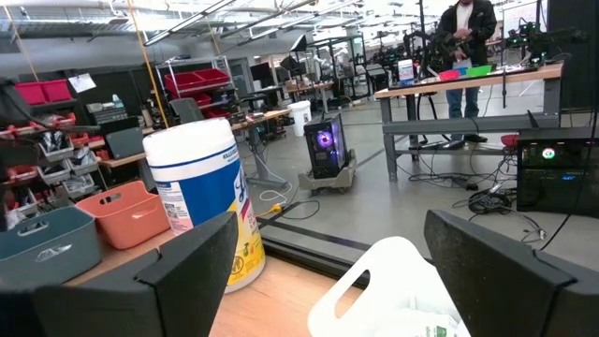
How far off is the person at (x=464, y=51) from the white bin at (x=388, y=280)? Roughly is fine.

Looks like 1.79 m.

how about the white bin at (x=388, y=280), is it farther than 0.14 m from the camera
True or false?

True

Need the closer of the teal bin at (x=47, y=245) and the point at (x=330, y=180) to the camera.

The closer one is the teal bin at (x=47, y=245).

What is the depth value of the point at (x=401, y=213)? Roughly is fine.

Somewhere near 1.93 m.

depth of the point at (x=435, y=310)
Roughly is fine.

It's about 0.30 m away.

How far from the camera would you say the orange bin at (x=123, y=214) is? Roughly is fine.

Depth: 0.55 m.

